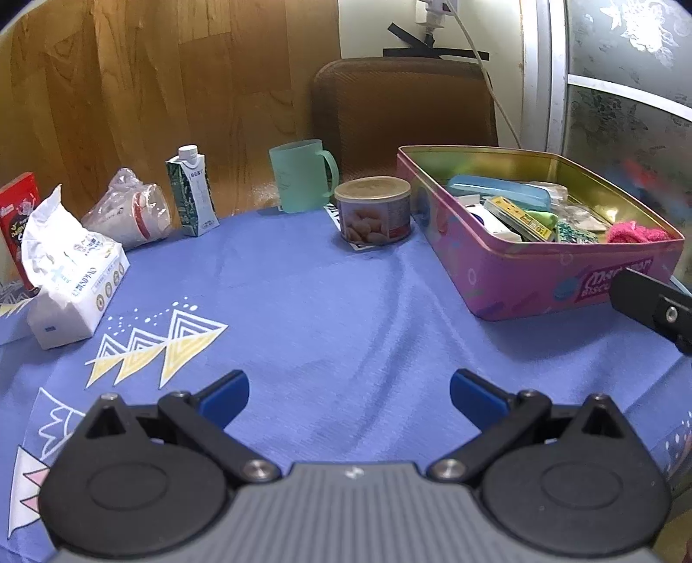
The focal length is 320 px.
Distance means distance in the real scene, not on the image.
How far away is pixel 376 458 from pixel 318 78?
1.658 ft

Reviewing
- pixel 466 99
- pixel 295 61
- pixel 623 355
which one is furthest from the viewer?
pixel 466 99

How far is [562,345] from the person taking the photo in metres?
0.20

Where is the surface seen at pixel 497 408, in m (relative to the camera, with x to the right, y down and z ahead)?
(0.048, 0.038, 0.095)

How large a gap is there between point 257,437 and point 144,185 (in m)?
0.43

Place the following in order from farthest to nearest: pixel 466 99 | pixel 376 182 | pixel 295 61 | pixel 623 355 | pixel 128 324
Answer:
pixel 466 99 > pixel 295 61 > pixel 376 182 > pixel 128 324 > pixel 623 355

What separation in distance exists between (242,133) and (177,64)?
0.555 feet

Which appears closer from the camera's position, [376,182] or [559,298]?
[559,298]

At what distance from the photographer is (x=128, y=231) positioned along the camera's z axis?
36.7 cm

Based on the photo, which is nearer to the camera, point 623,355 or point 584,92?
point 623,355

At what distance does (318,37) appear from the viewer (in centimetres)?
38.4

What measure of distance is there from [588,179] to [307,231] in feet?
1.40

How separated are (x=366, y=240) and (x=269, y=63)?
34.2 centimetres

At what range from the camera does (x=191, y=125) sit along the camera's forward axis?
411 millimetres

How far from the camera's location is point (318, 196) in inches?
17.14

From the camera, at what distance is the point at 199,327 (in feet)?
0.78

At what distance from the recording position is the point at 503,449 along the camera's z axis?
0.06 metres

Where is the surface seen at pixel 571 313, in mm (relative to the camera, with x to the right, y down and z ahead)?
(185, 16, 227)

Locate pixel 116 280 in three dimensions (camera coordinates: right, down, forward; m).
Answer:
(-0.272, -0.016, 0.294)

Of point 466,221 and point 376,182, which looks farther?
point 376,182

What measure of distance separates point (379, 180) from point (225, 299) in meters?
0.21

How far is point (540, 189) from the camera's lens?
0.35 meters

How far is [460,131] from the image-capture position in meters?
0.52
